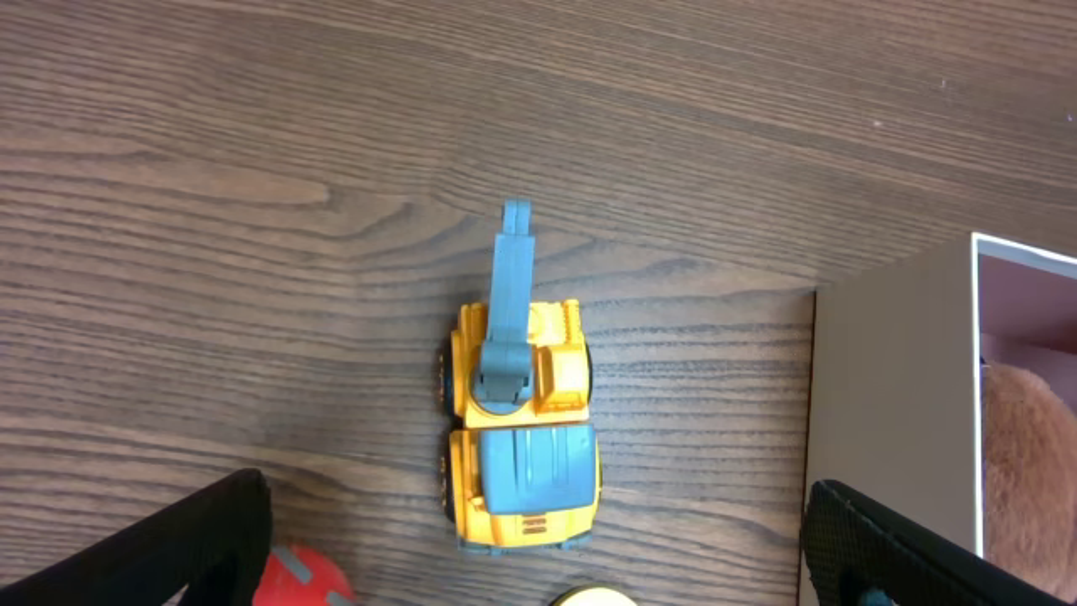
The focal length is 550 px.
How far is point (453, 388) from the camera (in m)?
0.22
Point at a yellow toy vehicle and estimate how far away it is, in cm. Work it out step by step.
Pixel: (522, 468)
Edges: (521, 201), (521, 546)
Apparent span = 546 - 201 = 345 px
Actual span ~ 12.6 cm
Distance = focal length * actual span / apparent span = 550 * 12.6 / 345 = 20.1 cm
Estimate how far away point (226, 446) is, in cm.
22.9
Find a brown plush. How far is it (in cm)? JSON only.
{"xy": [1030, 423], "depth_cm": 20.8}
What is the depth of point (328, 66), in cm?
27.7
